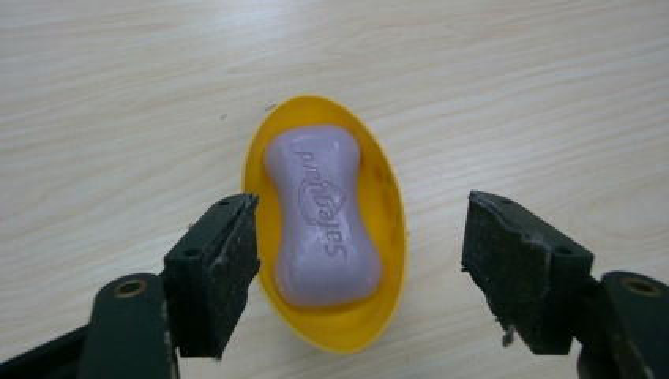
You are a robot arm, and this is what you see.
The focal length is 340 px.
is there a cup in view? No, no cup.
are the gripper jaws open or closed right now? The gripper jaws are open, with a wide gap between them.
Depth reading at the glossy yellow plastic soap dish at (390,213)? about 18.0 centimeters
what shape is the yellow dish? The yellow dish is an oval.
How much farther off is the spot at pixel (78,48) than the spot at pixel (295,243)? about 9.1 centimeters
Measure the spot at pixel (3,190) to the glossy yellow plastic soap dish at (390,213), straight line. about 24.2 centimeters
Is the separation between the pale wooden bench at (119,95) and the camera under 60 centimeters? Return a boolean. true
